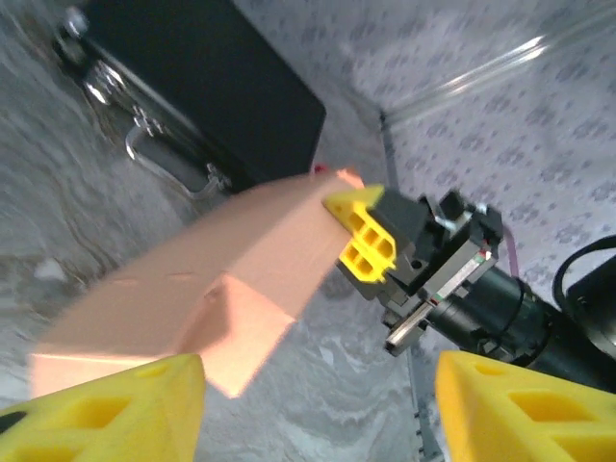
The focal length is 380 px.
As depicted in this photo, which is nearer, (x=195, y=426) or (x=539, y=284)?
(x=195, y=426)

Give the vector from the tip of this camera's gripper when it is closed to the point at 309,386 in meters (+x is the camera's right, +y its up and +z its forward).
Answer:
(-0.006, -0.173, 0.412)

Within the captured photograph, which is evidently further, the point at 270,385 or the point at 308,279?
the point at 270,385

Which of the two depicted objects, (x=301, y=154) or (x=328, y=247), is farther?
(x=301, y=154)

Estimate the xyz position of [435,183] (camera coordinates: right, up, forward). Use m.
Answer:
(0.269, 0.106, 0.825)

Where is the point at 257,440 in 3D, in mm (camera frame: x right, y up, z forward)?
(-63, -237, 426)

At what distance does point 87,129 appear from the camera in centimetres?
36.8

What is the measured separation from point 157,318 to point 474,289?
0.17 metres

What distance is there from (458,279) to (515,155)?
2.035ft

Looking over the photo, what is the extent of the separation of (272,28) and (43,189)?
46.8 cm

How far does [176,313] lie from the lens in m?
0.16

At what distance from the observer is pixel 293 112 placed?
51.0cm

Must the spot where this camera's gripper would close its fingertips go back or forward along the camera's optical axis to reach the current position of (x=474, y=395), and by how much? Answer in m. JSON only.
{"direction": "back", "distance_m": 0.021}

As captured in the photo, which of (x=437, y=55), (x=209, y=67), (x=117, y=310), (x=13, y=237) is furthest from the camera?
(x=437, y=55)

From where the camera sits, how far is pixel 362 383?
588 millimetres

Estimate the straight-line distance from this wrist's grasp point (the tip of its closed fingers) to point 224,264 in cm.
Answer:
10.0

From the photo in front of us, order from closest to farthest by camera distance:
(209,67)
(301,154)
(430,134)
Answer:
(209,67) < (301,154) < (430,134)

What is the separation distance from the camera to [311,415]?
494mm

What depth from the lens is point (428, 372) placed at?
758mm

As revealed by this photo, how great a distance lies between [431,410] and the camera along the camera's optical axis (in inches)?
29.08

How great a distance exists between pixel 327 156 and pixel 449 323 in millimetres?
481

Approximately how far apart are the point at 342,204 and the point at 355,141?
0.55 m

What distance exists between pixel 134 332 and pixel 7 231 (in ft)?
0.75

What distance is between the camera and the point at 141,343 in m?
0.15

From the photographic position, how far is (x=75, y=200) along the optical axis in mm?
345

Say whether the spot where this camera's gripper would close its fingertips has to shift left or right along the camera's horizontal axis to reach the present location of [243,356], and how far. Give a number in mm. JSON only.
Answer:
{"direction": "left", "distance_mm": 32}

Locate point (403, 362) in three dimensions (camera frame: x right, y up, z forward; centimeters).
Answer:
(16.6, -23.9, 68.7)
